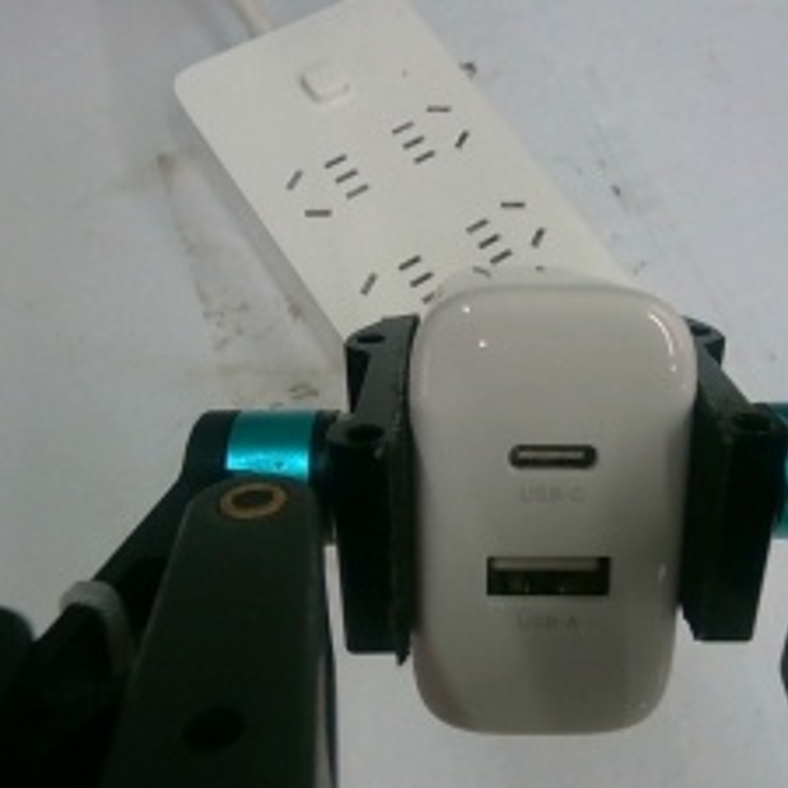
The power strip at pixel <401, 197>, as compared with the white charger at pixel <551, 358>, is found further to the left in the image.
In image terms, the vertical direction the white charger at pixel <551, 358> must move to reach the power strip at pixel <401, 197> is up.
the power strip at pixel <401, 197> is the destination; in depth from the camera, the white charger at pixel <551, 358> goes farther
